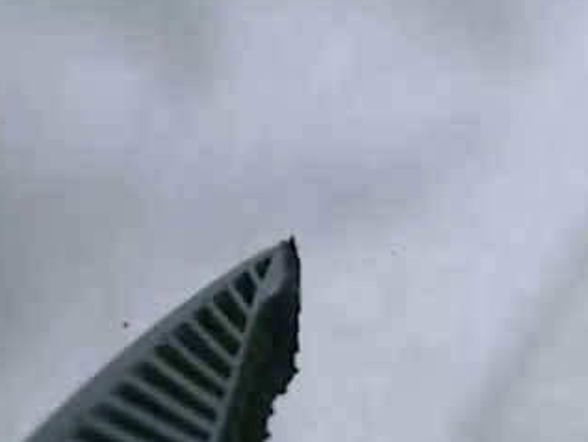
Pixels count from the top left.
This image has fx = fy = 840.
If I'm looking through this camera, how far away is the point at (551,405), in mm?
167 millimeters
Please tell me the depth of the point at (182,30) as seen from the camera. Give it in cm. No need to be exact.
14 centimeters
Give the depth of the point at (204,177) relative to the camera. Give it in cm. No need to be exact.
15 centimeters
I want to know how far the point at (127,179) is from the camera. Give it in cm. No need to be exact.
15 centimeters
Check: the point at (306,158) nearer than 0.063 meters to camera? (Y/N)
N
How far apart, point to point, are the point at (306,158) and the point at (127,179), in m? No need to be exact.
0.03 meters
